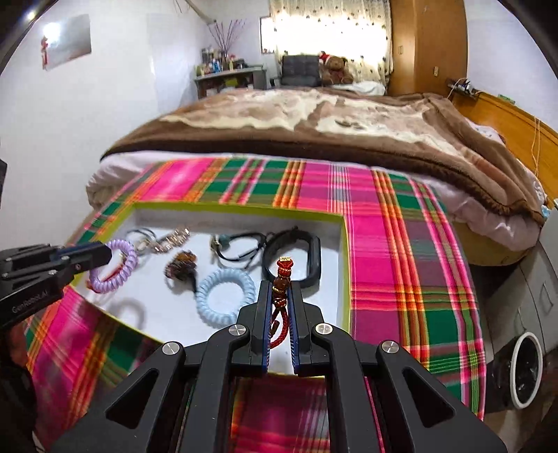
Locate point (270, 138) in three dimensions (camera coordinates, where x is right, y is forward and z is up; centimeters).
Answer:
(-1.7, 47.6, 22.6)

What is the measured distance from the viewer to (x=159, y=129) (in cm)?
64.3

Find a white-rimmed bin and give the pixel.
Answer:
[527,369]

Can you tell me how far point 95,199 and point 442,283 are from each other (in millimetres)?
1003

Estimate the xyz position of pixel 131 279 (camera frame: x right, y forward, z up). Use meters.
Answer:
(-0.161, 0.192, -0.050)

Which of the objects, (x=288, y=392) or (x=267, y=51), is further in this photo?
(x=267, y=51)

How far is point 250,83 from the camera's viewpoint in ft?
6.493

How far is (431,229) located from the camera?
0.223m

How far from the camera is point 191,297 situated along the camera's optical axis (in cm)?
17.9

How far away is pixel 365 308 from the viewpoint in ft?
0.541

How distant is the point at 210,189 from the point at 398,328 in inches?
11.73

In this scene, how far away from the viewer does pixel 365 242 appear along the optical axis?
8.62 inches

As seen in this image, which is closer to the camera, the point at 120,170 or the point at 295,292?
the point at 295,292

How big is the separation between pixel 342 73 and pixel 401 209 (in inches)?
92.27

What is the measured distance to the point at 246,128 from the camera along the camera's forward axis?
0.666 metres

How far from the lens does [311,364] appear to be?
0.063 metres

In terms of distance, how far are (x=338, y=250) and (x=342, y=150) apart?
312 mm

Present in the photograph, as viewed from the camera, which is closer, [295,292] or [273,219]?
[295,292]
